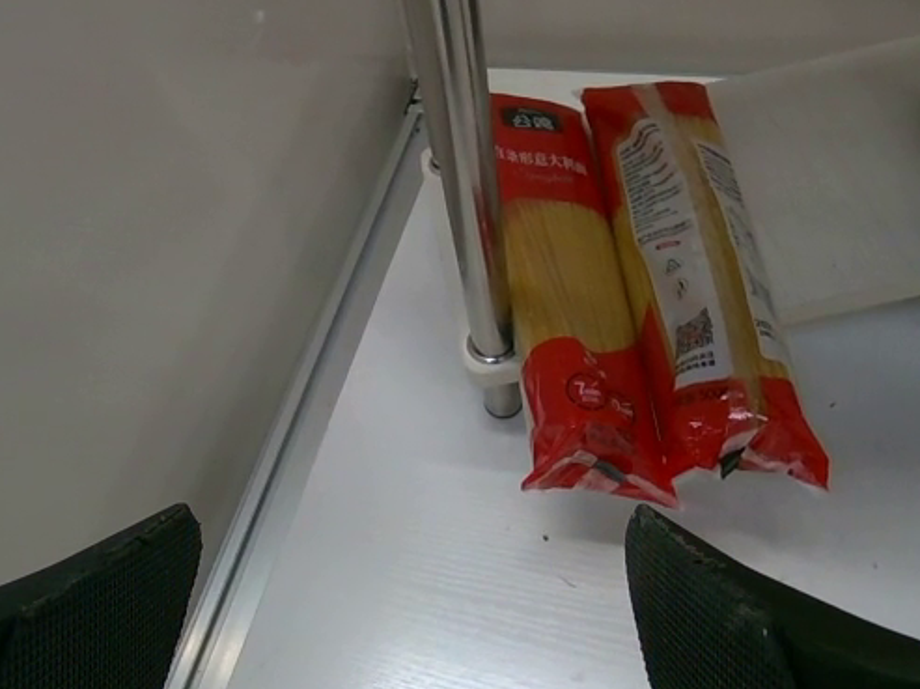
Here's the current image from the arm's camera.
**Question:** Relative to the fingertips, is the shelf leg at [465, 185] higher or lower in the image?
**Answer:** In the image, the shelf leg at [465, 185] appears higher than the fingertips.

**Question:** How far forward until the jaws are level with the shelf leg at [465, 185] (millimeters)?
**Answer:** About 195 millimeters.

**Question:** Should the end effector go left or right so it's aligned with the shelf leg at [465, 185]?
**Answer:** That's right.

